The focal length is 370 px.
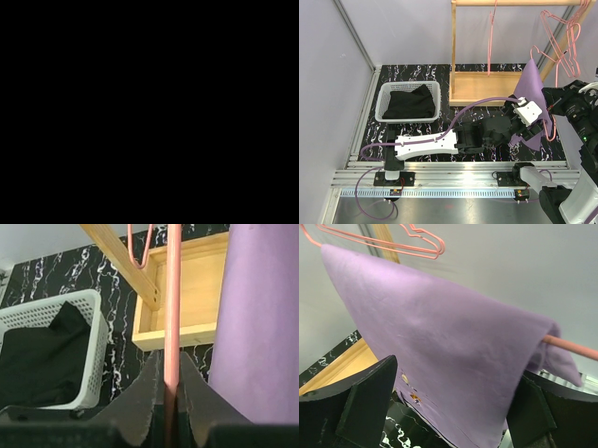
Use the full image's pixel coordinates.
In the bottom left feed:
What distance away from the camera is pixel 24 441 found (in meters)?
0.034

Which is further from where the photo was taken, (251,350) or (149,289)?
(149,289)

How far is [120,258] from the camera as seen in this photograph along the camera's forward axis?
0.685m

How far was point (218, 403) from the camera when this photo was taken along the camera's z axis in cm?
9.1

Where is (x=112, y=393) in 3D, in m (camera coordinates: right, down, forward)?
(-0.076, 0.118, 0.782)

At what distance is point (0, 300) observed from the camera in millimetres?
1114

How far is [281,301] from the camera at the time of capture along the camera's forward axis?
213 mm

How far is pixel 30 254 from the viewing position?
43.98 inches

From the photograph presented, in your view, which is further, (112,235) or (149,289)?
(149,289)

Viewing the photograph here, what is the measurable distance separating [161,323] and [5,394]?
0.353 m

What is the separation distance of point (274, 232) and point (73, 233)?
0.853 metres

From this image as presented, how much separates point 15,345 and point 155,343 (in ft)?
1.125

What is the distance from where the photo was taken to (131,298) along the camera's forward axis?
2.892 ft

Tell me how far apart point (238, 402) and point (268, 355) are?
3.3cm

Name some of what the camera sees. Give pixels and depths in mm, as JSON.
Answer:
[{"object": "purple trousers", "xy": [275, 316], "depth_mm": 208}]

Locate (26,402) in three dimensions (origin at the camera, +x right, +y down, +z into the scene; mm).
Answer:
(-245, 132, 771)

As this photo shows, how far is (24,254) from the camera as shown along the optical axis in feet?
3.674

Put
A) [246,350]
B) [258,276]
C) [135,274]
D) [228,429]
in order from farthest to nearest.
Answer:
[135,274] → [258,276] → [246,350] → [228,429]
